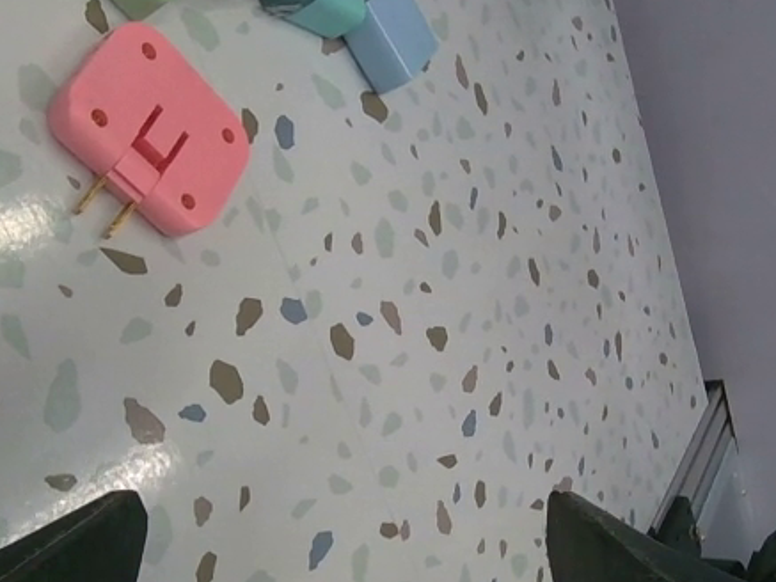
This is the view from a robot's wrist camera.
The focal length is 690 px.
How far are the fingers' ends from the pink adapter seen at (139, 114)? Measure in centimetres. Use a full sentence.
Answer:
The Euclidean distance from the gripper fingertips to the pink adapter seen at (139, 114) is 16.9 centimeters.
